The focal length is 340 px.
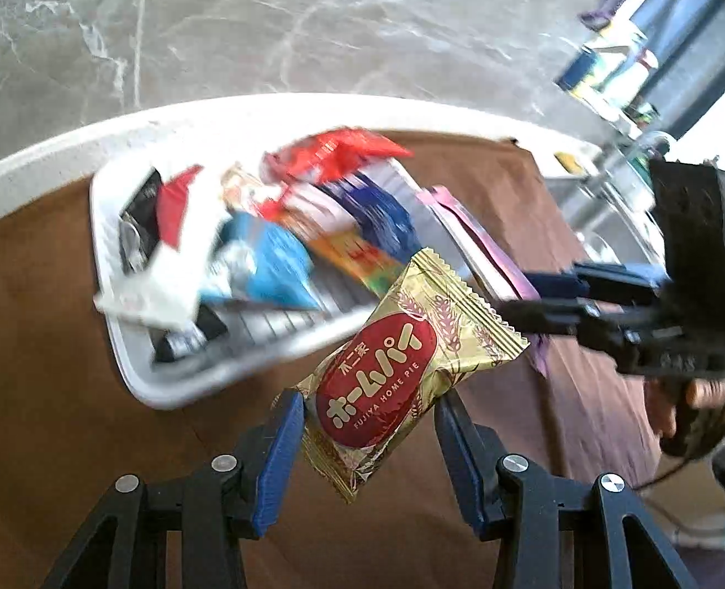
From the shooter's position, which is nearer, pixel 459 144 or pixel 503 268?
pixel 503 268

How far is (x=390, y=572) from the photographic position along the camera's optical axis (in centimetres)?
17.5

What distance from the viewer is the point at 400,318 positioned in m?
0.116

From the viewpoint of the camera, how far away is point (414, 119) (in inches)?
15.24

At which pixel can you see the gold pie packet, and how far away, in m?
(407, 366), 0.109 m

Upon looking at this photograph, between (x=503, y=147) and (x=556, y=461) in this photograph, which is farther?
(x=503, y=147)

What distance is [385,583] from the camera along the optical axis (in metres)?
0.169

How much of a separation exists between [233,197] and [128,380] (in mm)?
145

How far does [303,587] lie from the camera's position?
152 millimetres

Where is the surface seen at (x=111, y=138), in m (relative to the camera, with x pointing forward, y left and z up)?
(0.194, 0.198, 0.126)

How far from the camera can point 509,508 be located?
0.061m

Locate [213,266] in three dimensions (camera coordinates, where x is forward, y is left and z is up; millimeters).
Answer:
(187, 87, 17)

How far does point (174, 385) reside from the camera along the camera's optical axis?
0.162 meters

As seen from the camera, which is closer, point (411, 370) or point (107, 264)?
point (411, 370)

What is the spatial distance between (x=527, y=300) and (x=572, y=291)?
53 mm

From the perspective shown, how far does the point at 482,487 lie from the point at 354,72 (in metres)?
0.342

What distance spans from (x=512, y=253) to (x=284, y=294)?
0.999ft

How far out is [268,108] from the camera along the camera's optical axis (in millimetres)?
266
